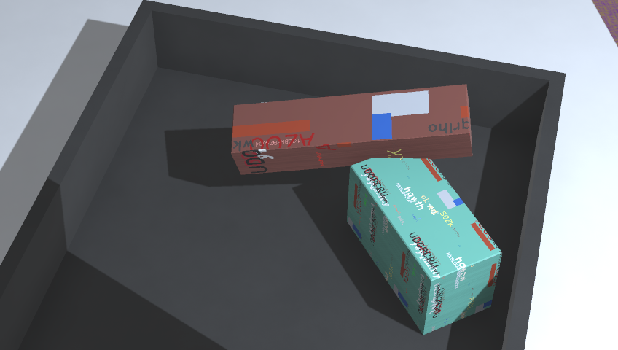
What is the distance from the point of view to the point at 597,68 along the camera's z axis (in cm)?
118.4

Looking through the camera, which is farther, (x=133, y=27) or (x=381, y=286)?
(x=133, y=27)

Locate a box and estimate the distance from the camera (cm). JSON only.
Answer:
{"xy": [423, 239], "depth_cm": 93.3}

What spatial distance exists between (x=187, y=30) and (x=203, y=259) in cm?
24.0

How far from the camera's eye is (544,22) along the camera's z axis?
1.231m

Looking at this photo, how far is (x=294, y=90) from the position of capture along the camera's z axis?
1.147m

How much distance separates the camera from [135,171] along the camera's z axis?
1.075 m

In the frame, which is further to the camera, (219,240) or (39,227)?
(219,240)

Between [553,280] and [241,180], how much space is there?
0.945ft

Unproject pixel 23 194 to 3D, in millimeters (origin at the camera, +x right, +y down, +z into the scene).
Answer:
(-255, 17, 1061)

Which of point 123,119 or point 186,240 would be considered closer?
point 186,240

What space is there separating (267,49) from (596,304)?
1.249 ft

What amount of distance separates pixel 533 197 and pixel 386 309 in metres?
0.150

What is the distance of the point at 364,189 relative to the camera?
97.5cm

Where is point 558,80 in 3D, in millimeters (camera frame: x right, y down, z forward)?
(223, -84, 1060)

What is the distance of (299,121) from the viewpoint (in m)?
0.991

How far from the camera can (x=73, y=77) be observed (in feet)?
3.819

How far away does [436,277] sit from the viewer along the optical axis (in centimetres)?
90.8
